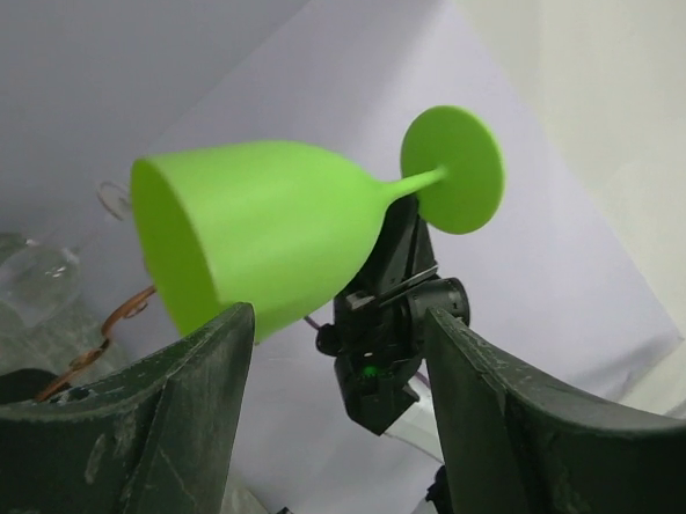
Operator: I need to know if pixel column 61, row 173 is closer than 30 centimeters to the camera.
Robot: Nope.
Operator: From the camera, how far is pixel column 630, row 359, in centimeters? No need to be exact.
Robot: Roughly 93 centimeters.
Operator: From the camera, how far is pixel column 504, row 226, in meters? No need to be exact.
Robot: It's roughly 0.88 meters from the lens.
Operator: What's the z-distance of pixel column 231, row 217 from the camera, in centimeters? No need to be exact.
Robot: Looks like 17 centimeters.
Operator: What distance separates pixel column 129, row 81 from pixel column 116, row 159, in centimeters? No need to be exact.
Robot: Estimated: 20 centimeters.
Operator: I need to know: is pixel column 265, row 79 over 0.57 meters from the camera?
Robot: Yep.
